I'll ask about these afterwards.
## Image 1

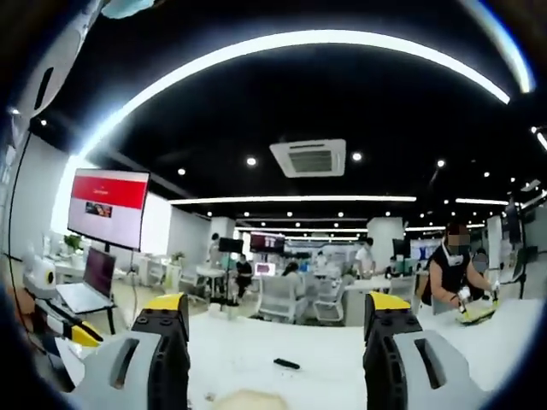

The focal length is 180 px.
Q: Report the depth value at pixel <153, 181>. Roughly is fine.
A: Approx. 4.0m.
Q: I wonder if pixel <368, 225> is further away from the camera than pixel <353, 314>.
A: Yes.
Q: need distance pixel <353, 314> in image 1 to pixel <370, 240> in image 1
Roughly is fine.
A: Approx. 2.0m.
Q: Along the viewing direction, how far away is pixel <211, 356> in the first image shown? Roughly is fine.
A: Approx. 0.5m.
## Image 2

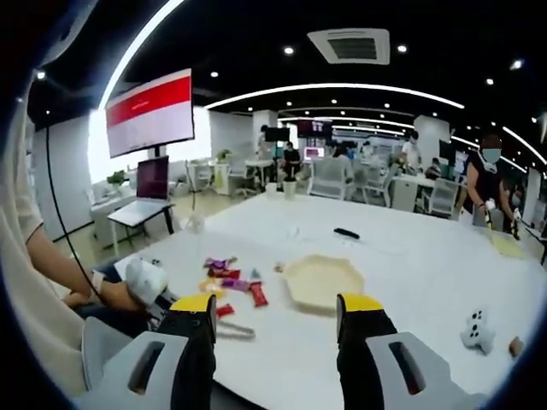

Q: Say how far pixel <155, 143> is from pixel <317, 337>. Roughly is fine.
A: Approx. 1.0m.
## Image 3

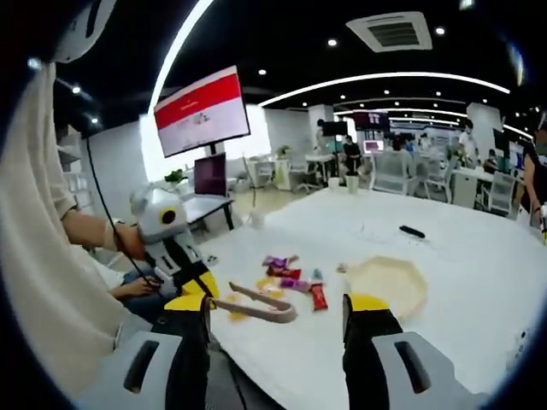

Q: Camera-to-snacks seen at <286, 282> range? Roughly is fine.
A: Approx. 0.4m.
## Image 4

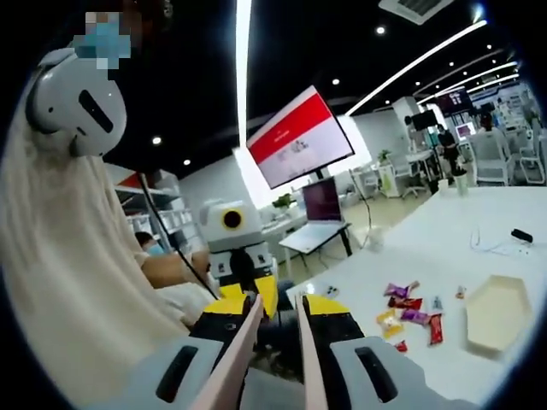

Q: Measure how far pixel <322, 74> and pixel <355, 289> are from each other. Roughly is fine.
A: Approx. 3.5m.
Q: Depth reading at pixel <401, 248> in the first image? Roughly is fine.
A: Approx. 3.3m.
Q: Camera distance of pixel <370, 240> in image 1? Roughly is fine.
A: Approx. 3.8m.
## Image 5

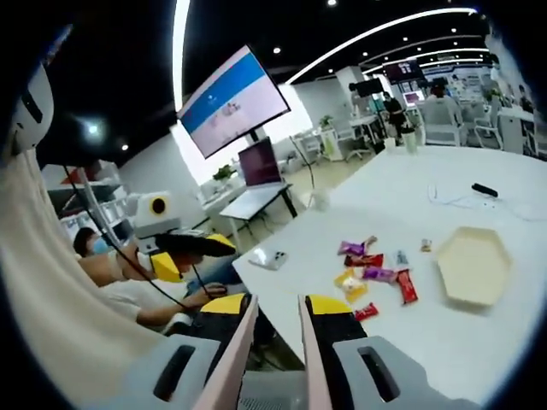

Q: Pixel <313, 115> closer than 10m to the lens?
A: Yes.
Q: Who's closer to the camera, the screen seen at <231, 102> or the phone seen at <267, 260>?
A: The phone.
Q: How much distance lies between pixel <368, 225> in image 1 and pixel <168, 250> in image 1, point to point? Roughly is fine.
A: Approx. 6.0m.
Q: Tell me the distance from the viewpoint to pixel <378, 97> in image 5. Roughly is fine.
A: Approx. 2.8m.
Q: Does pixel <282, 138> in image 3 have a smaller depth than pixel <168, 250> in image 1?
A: No.
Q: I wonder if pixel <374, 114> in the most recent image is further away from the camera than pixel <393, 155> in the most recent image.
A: Yes.
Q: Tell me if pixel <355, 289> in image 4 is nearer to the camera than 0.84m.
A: Yes.
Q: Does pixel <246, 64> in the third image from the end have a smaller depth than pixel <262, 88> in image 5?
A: No.
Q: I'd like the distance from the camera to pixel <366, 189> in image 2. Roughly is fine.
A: Approx. 2.2m.
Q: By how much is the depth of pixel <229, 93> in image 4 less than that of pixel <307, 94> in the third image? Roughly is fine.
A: 2.4m.
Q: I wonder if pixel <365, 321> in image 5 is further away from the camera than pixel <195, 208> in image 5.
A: No.
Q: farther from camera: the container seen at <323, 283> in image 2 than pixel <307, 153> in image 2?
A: No.
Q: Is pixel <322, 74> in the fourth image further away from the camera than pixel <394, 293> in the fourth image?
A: Yes.
